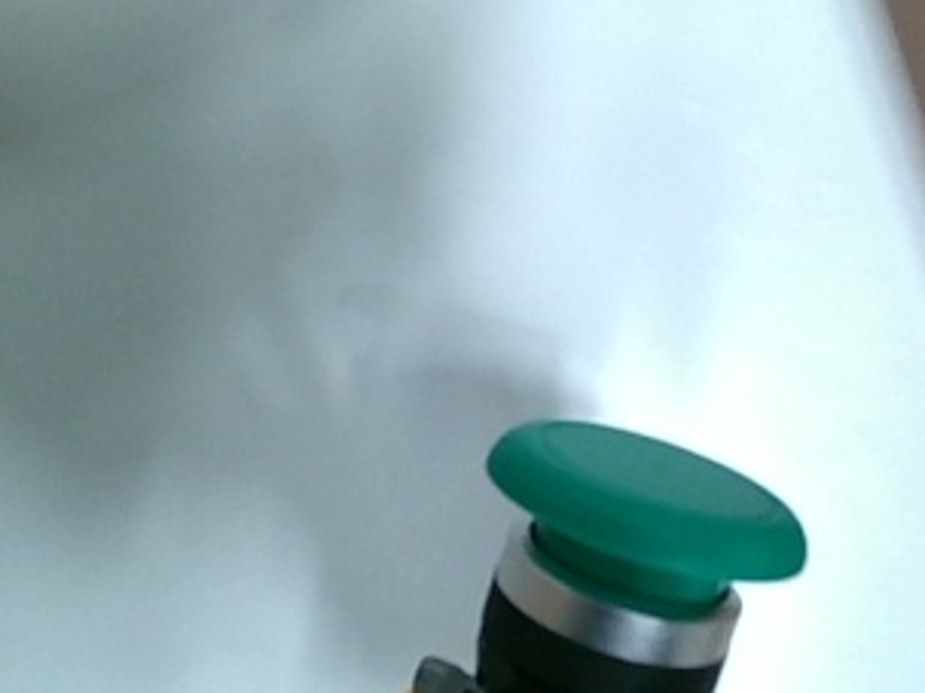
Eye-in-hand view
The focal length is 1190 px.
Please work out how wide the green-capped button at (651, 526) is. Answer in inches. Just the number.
1.5
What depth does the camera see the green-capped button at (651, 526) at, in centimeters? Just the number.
13.6
